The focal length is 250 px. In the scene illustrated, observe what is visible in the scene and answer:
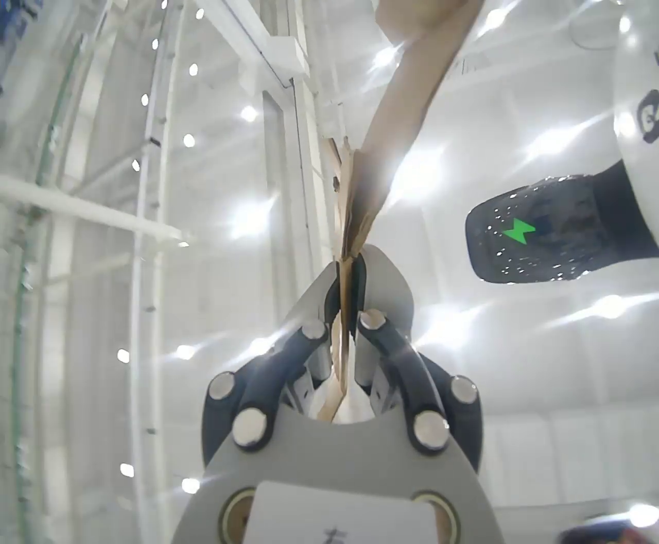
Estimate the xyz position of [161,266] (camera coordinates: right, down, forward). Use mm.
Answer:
(-3336, 67, 4493)

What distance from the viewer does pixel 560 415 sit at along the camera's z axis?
3083 millimetres

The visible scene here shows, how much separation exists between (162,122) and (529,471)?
849.1 cm

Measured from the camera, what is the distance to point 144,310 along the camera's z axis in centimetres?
422.7

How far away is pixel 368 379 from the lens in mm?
89

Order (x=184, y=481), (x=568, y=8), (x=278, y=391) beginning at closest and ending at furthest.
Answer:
(x=278, y=391)
(x=568, y=8)
(x=184, y=481)

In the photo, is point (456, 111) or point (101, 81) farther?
point (101, 81)

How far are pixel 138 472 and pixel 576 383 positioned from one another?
6.415 meters

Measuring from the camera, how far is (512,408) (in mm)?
3358

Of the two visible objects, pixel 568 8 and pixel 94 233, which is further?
pixel 94 233

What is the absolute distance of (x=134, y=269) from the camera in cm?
413.8

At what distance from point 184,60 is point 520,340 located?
806.9cm

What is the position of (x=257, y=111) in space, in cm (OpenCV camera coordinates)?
(-153.4, -285.1, 452.9)

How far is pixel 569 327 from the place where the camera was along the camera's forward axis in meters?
3.045

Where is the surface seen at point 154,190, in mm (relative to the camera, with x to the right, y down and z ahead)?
(-3538, -1394, 4545)

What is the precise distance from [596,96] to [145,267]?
7181 mm

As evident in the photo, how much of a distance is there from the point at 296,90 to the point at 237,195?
7.134 feet

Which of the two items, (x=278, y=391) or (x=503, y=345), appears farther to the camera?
(x=503, y=345)

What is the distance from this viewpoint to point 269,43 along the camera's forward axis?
3939mm

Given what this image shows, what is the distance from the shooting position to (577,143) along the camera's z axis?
298.2 centimetres

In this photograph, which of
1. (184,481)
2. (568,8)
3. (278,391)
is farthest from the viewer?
(184,481)

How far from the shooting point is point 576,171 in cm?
299.8

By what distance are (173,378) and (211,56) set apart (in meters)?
6.360
